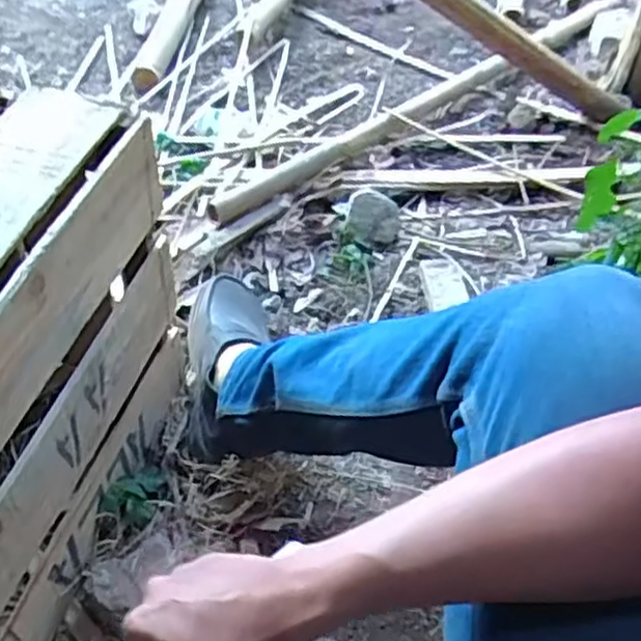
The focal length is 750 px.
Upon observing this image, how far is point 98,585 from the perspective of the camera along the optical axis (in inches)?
25.18

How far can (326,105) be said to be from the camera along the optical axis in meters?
1.409

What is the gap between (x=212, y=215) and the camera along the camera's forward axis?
1114 mm

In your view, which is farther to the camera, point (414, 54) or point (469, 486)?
point (414, 54)

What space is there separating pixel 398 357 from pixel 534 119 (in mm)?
849

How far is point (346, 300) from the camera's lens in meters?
1.042

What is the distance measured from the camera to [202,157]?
48.33 inches

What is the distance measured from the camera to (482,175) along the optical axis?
121.9 cm

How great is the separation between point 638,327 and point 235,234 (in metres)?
0.702

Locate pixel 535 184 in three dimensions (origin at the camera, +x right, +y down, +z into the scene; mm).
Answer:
(314, -191, 1199)

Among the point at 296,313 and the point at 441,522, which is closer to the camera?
the point at 441,522

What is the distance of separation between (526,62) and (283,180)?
41.9 centimetres

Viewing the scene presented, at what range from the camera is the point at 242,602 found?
0.382 meters

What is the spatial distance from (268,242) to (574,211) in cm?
44.7

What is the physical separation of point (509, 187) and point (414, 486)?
1.866ft

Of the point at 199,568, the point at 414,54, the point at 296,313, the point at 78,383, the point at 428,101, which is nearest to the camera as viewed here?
the point at 199,568

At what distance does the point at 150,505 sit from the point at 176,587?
33.6 cm

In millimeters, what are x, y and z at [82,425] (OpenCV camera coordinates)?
(-209, 92, 637)

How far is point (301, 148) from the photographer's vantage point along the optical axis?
4.155 feet

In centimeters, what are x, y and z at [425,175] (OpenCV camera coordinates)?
(15.6, -21.0, 122.1)

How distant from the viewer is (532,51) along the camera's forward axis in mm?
1257

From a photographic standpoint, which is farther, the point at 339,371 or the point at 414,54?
the point at 414,54

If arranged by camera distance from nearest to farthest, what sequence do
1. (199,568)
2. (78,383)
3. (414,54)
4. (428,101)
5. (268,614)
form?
(268,614) → (199,568) → (78,383) → (428,101) → (414,54)
